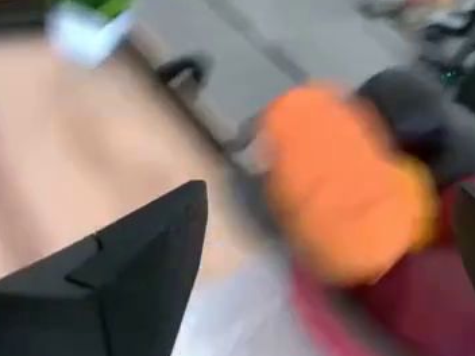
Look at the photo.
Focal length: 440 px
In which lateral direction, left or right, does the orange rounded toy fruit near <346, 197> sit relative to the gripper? Right
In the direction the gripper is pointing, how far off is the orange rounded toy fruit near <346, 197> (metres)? 0.085 metres
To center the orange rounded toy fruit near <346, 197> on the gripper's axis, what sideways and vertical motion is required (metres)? Right 0.014 metres, then down 0.047 metres
